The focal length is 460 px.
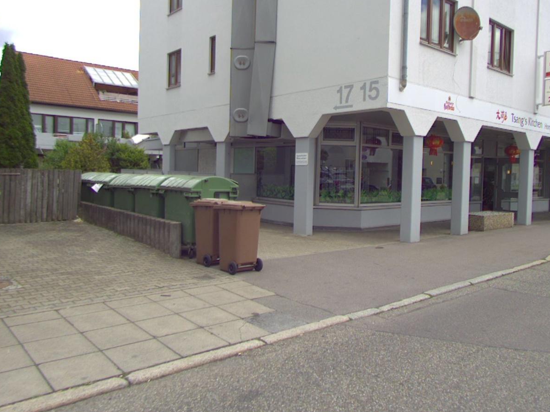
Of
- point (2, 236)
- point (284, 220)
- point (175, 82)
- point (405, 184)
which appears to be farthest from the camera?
point (175, 82)

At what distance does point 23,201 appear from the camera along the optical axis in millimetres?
10991

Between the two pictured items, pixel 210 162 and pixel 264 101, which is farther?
pixel 210 162

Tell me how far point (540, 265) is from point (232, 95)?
8.86 metres

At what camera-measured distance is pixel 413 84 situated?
33.8ft

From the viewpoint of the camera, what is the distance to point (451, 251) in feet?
31.6

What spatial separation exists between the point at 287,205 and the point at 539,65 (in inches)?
363

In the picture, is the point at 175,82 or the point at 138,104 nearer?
the point at 175,82

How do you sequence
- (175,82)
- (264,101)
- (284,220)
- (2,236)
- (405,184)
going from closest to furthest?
(2,236) < (405,184) < (264,101) < (284,220) < (175,82)

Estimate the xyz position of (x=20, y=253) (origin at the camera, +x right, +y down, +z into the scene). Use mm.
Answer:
(-4335, 767, 7797)

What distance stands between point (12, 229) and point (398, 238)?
348 inches

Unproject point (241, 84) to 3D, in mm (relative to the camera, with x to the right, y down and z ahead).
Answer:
(-997, -3458, 13327)

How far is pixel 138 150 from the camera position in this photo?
31780 millimetres

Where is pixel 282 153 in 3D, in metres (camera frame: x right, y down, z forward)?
(0.28, -1.99, 17.85)

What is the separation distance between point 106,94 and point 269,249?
1206 inches

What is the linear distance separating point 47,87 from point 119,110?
515cm

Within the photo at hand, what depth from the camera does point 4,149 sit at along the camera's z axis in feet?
48.2

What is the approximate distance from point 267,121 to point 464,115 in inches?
206

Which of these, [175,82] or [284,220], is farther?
[175,82]

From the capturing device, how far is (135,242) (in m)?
8.95

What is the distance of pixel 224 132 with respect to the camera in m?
14.6

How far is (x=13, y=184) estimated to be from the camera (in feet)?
35.5

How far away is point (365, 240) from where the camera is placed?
10846 mm
